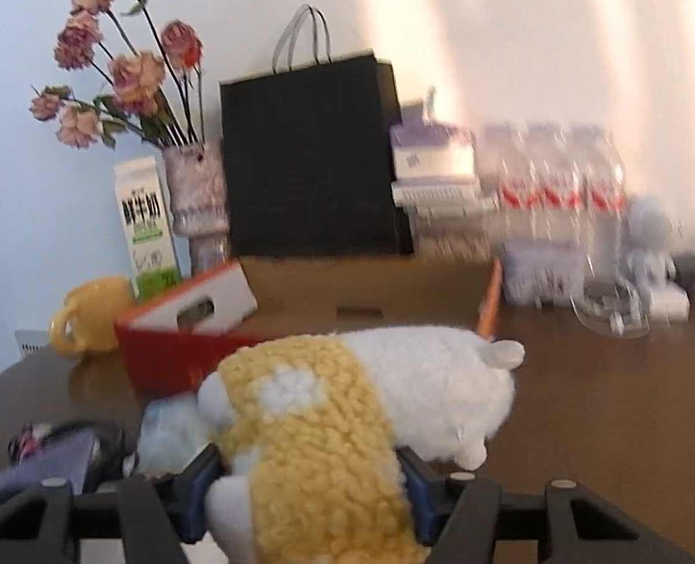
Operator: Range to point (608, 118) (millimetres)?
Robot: That's 576 mm.
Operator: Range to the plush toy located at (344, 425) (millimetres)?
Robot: That's 114 mm.
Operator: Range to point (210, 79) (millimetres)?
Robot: That's 754 mm.
